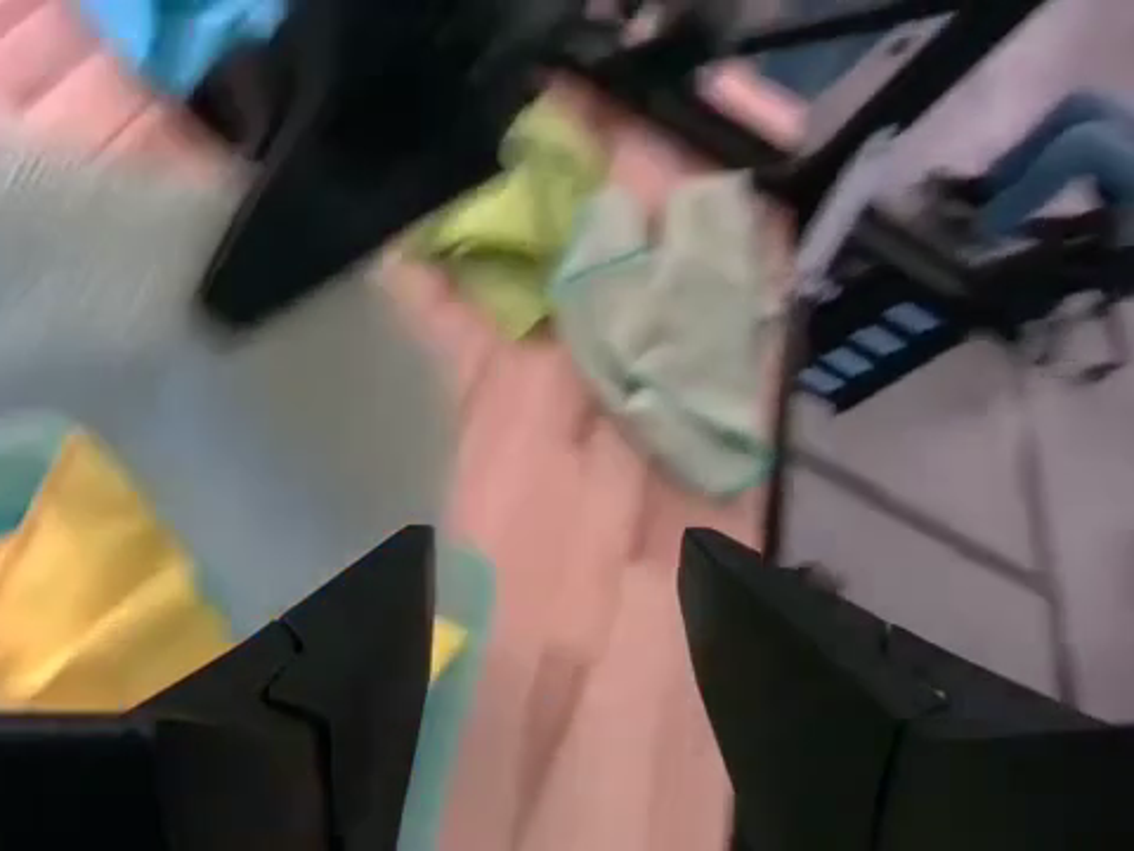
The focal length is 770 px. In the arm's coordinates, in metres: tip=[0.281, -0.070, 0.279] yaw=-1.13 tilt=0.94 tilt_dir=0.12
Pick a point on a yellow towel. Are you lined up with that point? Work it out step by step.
Yellow towel: pixel (67, 622)
Spot straight below the gripper: (269, 778)
Offset right in the image ≈ -0.095 m
Offset up in the image ≈ 0.052 m
Image right, in the arm's axes = (cos(yaw), sin(yaw)) = (cos(-1.13), sin(-1.13)) = (0.427, -0.904)
Image up, in the arm's axes = (-sin(yaw), cos(yaw)) = (0.904, 0.427)
Move = offset right × image right + offset up × image up = -0.095 × (0.427, -0.904) + 0.052 × (0.904, 0.427) = (0.006, 0.108) m
Goal = tip + move = (0.281, -0.070) + (0.006, 0.108) = (0.287, 0.038) m
Length of the move = √(0.006² + 0.108²) = 0.108 m
Lined up (within 0.02 m)? 0.108 ≥ 0.02, so no
